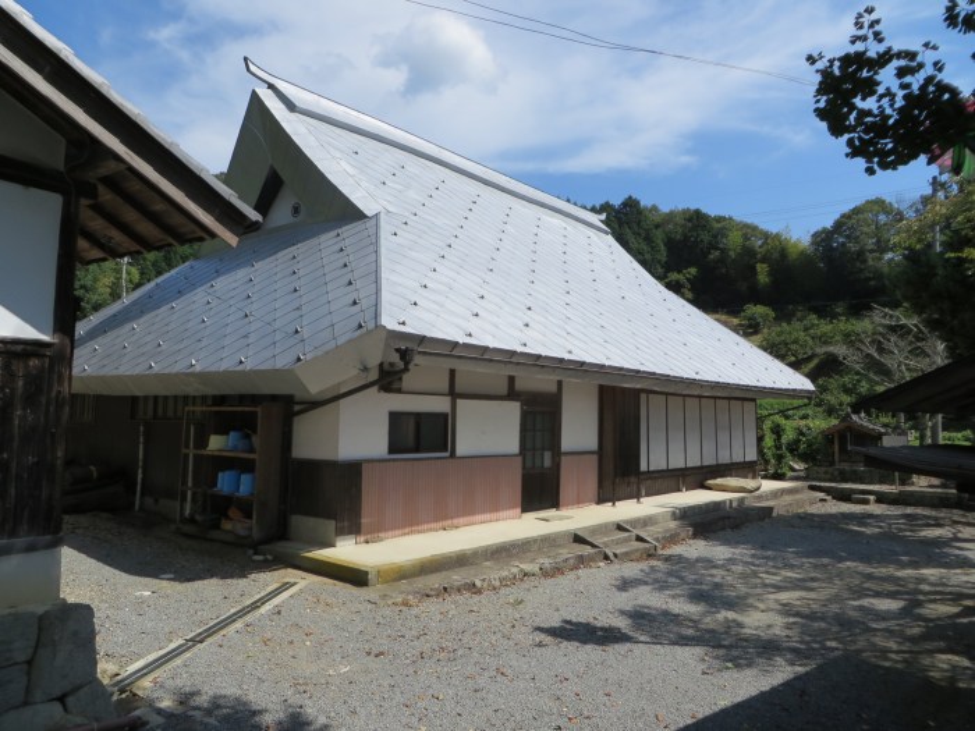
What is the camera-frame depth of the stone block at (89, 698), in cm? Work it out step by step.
Edges: (69, 717), (110, 693)
True span across the view: about 25.0 cm
Span in the image = sqrt((110 - 69)^2 + (717 - 693)^2) = 48 px
Focal length: about 660 px
Distance = focal length * true span / span in the image = 660 * 25.0 / 48 = 343.8 cm
